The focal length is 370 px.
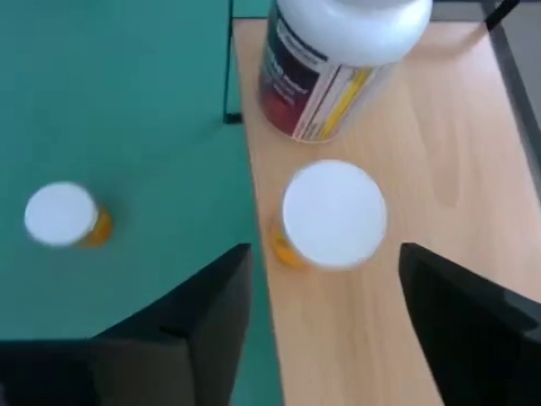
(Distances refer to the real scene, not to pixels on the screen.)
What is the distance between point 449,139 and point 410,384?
15.8cm

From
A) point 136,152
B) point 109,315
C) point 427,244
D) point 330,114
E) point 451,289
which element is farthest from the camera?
point 136,152

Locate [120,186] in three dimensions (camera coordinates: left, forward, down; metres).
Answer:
(0.138, 0.352, -0.015)

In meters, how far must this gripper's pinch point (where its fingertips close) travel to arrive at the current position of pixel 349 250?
0.032

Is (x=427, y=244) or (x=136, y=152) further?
(x=136, y=152)

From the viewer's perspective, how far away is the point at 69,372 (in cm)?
3.7

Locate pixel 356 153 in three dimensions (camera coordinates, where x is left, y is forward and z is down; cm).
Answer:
(-5.5, 23.1, -3.1)

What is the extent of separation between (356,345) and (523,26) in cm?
203.2

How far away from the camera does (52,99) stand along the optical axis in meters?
0.361

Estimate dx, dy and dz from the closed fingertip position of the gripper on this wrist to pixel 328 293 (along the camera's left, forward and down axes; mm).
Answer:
(-13, 100, 34)

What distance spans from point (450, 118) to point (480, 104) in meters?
0.030

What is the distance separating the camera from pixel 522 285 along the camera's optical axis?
22.5cm

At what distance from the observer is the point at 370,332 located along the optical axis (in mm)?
206

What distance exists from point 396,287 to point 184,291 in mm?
170

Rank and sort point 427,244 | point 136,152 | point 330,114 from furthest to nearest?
point 136,152, point 427,244, point 330,114

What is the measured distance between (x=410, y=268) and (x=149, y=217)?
29.4 centimetres

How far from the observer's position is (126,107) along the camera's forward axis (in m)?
0.370

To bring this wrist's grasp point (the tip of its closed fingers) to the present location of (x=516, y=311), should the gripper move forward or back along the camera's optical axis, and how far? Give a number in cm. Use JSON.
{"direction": "back", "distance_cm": 4.6}

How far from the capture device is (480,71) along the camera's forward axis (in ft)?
0.853

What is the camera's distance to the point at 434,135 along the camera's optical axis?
0.793 ft

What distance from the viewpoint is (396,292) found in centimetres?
21.4

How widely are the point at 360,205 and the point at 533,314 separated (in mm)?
85

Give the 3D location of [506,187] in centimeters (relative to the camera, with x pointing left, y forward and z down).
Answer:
(-16.3, 23.9, -1.1)

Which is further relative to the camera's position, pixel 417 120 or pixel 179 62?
pixel 179 62

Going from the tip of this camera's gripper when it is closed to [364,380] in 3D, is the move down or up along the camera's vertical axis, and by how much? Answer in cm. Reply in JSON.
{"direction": "down", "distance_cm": 8.1}

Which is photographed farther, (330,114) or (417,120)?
(417,120)

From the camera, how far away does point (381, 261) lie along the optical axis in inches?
8.53
